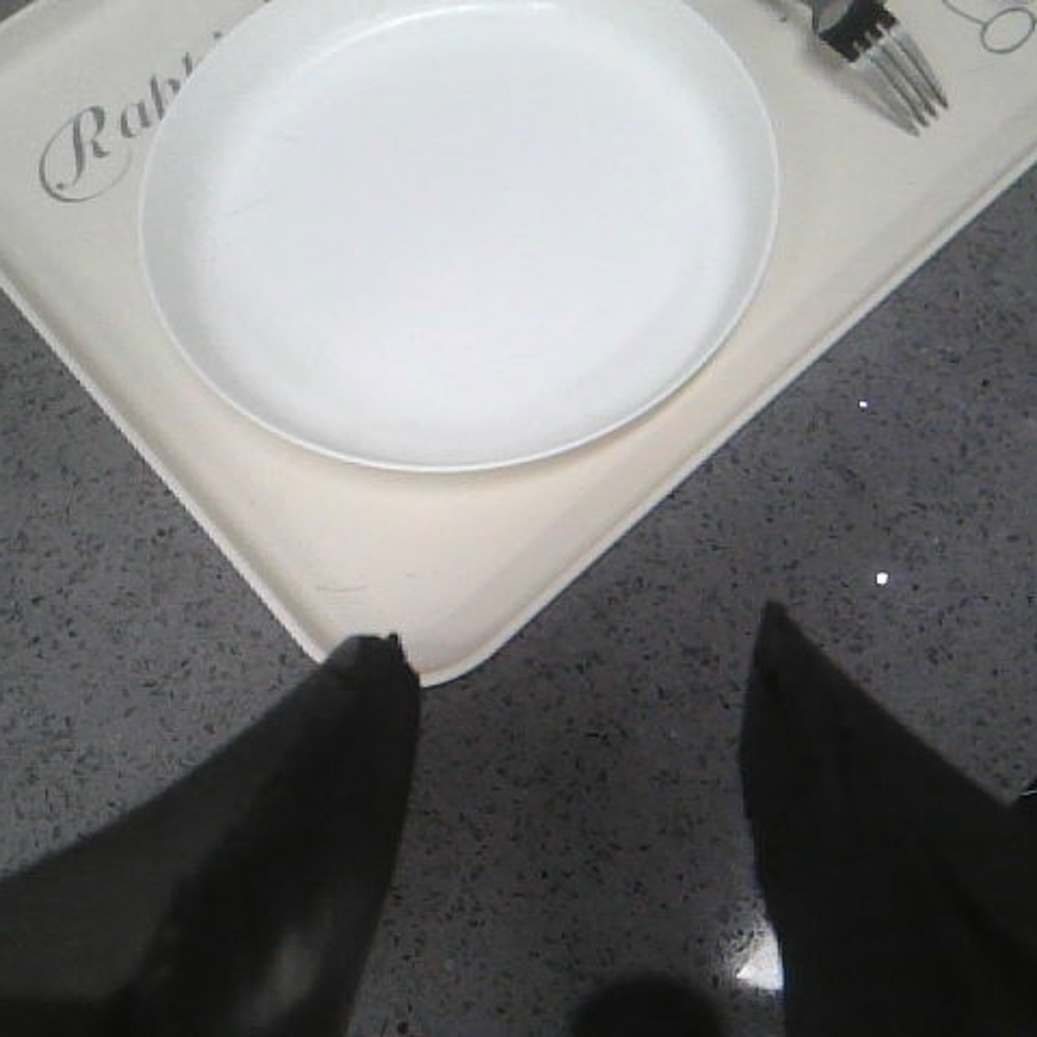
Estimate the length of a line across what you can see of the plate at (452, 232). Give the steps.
Real size ≈ 18.1 cm
Edges: (141, 235), (772, 235)
Size in pixels = 772 - 141 = 631 px
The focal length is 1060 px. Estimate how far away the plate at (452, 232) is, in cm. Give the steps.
Distance = focal length * real size / size in pixels = 1060 * 18.1 / 631 = 30.4 cm
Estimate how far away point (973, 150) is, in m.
0.327
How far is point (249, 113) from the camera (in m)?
0.337
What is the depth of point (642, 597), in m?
0.279
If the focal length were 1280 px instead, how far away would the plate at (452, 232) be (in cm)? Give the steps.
Distance = focal length * real size / size in pixels = 1280 * 18.1 / 631 = 36.7 cm
